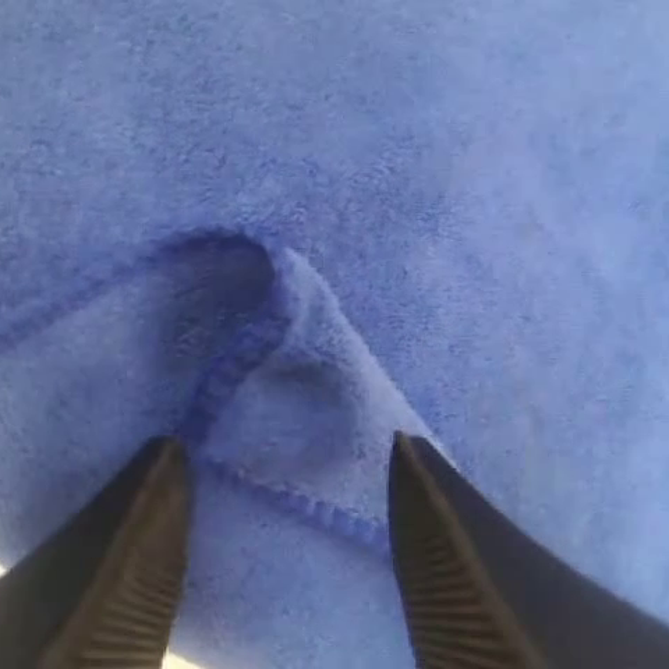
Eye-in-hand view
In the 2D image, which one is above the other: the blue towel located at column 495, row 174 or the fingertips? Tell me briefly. The blue towel located at column 495, row 174 appears above the fingertips in the 2D image.
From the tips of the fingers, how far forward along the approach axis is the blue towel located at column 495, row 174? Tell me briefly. Roughly 0.052 m ahead of the tips.
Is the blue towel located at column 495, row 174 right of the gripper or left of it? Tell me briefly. From what I can see, right.
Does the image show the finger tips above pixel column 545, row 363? No.
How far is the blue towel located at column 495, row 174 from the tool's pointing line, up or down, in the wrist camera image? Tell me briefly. Move 0.045 m up.
